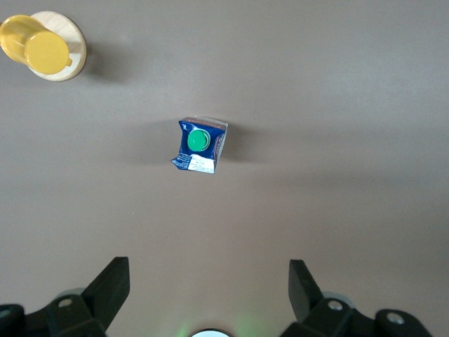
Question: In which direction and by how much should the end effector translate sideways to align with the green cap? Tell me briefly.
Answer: Roughly 0.030 m left for the green cap.

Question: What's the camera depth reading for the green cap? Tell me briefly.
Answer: 0.392 m from the camera.

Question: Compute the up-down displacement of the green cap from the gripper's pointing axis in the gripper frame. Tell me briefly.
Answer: Approximately 0.087 m up.

